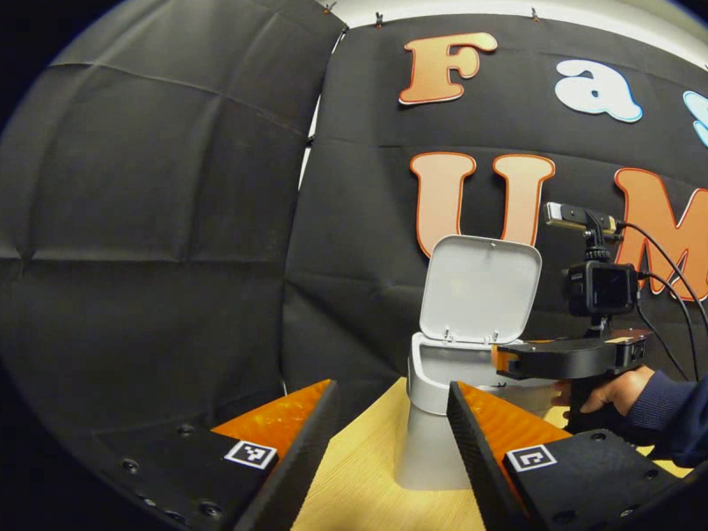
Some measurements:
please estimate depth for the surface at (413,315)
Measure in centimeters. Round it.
71 cm
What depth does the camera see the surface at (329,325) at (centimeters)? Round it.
79 cm
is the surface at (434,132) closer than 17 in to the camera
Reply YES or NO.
NO
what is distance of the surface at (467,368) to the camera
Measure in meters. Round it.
0.48 m
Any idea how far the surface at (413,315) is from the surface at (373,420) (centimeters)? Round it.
32 cm
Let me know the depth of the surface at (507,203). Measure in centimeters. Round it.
54 cm
